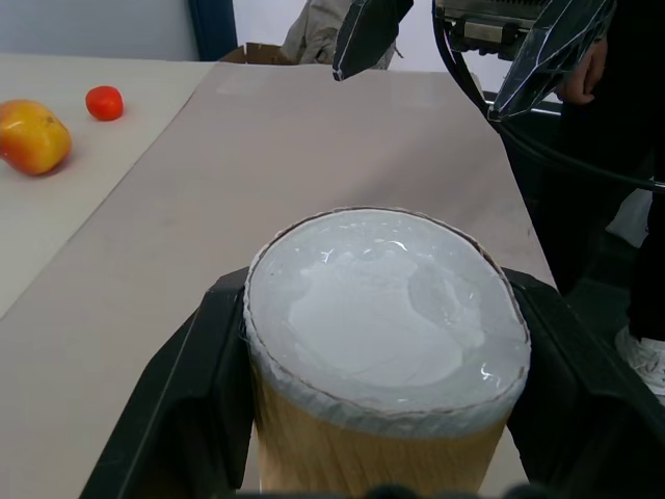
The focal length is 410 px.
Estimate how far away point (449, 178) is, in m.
0.40
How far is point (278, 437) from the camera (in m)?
0.07
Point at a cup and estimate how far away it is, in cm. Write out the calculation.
Position in the image: (384, 312)
Edges: (248, 352), (530, 348)
Apparent size = √((530 - 248)² + (352 - 348)²) = 282 px
Actual size ≈ 4.5 cm
Depth = focal length × actual size / apparent size = 410 × 4.5 / 282 = 6.5 cm
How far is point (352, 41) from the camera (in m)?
0.15
